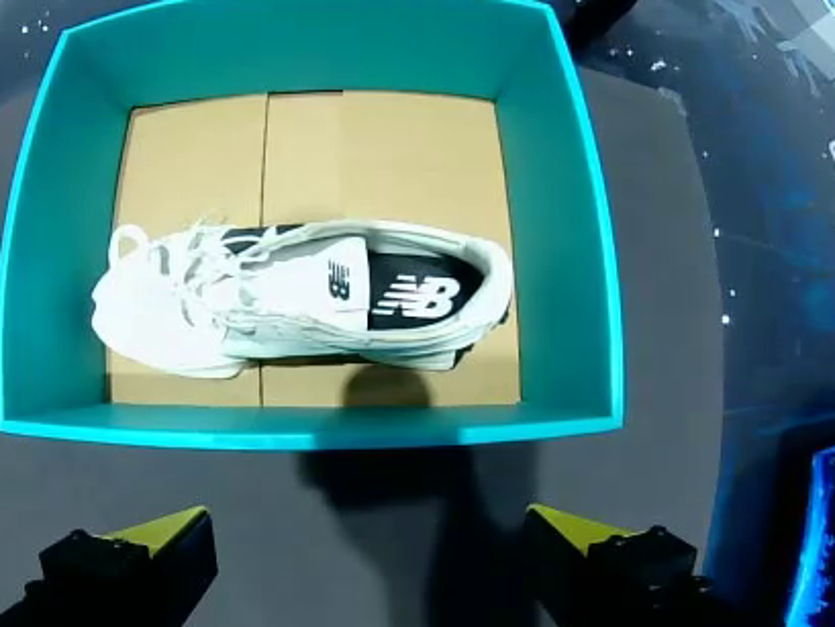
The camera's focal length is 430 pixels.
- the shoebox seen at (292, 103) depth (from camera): 33.9 cm
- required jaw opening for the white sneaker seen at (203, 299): 7.5 cm
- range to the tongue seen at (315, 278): 24.0 cm
